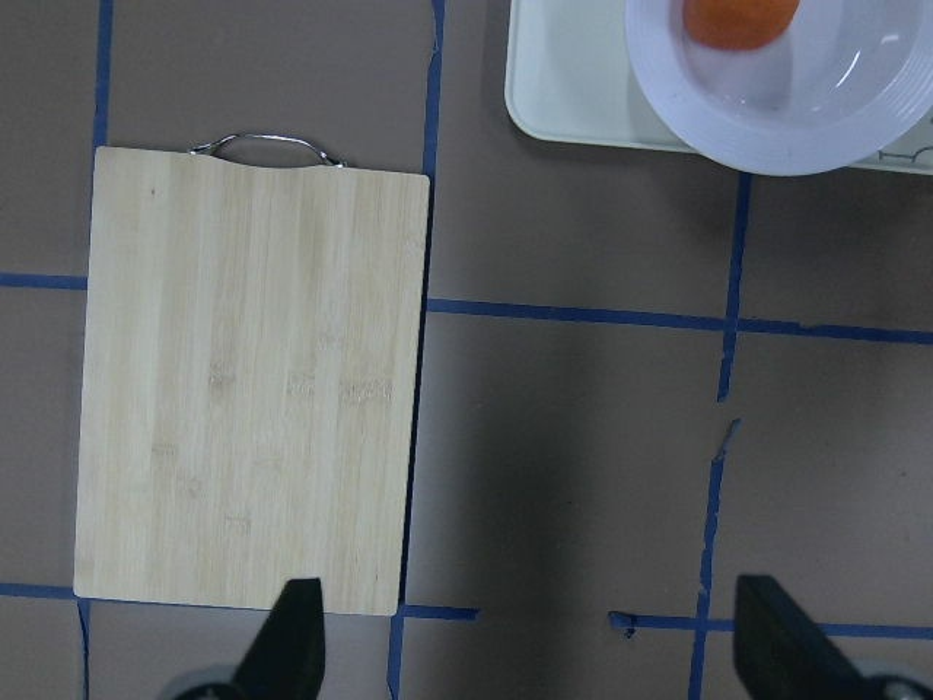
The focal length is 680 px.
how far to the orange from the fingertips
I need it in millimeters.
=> Approx. 426 mm.
